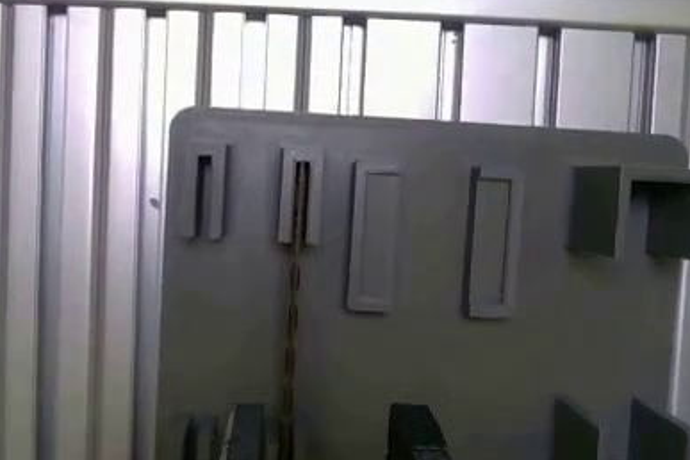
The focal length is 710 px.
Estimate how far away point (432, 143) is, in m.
0.276
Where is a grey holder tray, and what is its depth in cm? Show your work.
Pixel: (489, 266)
Opposite edges: (160, 354), (667, 382)
Span in pixels = √((667 - 160)² + (382 - 354)²) = 508 px
Actual span ≈ 20.6 cm
Distance = focal length × actual span / span in pixels = 710 × 20.6 / 508 = 28.8 cm
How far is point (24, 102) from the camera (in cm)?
28.2
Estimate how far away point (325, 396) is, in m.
0.281
